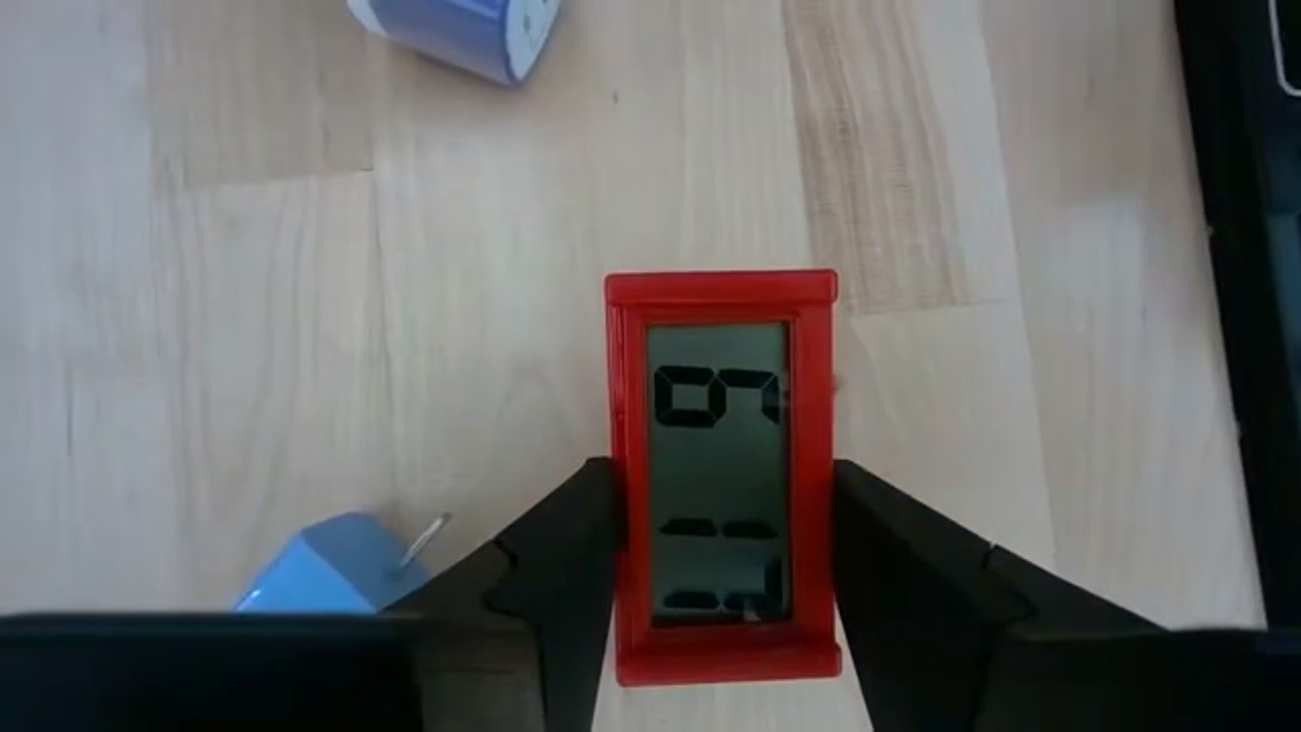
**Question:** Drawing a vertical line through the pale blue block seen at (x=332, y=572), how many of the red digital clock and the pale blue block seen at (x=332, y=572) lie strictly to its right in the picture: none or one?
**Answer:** one

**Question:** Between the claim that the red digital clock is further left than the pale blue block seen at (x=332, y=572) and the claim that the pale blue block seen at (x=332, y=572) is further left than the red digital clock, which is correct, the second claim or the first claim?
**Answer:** the second claim

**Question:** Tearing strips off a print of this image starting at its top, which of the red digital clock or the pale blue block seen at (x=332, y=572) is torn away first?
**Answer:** the red digital clock

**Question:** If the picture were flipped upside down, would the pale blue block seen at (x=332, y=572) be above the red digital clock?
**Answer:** yes

